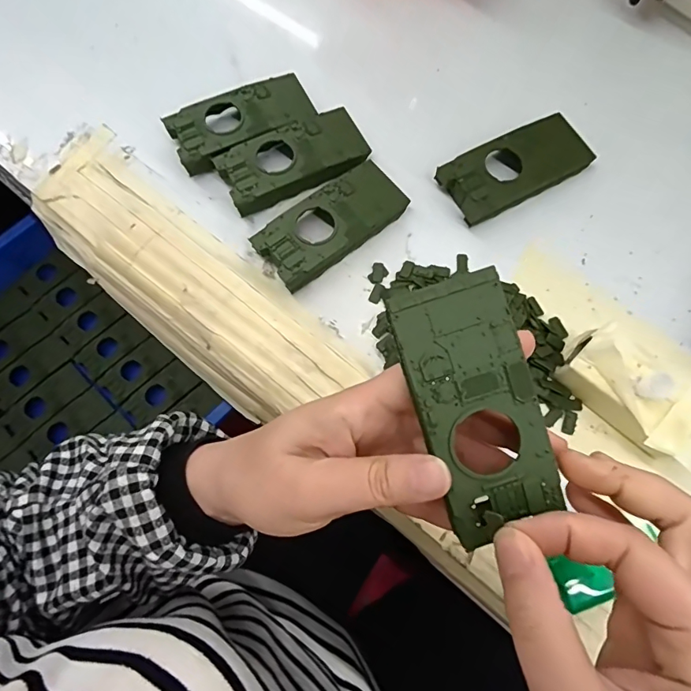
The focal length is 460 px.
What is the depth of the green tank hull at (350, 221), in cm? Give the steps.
Edge pixels: (272, 264), (389, 178)
Real size ≈ 9.9 cm
Size in the image = √((389 − 272)² + (264 − 178)²) = 145 px
Distance from the camera = focal length × real size ÷ size in the image = 460 × 9.9 ÷ 145 = 31.4 cm
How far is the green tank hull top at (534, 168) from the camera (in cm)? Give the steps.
Edge pixels: (451, 199), (579, 135)
Real size ≈ 10.0 cm
Size in the image = √((579 − 451)² + (199 − 135)²) = 143 px
Distance from the camera = focal length × real size ÷ size in the image = 460 × 10.0 ÷ 143 = 32.2 cm
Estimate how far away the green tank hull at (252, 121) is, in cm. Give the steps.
Edge pixels: (177, 150), (302, 88)
Real size ≈ 10.4 cm
Size in the image = √((302 − 177)² + (150 − 88)²) = 140 px
Distance from the camera = focal length × real size ÷ size in the image = 460 × 10.4 ÷ 140 = 34.2 cm
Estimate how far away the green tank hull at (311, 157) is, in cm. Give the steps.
Edge pixels: (230, 193), (361, 134)
Real size ≈ 10.3 cm
Size in the image = √((361 − 230)² + (193 − 134)²) = 144 px
Distance from the camera = focal length × real size ÷ size in the image = 460 × 10.3 ÷ 144 = 32.9 cm
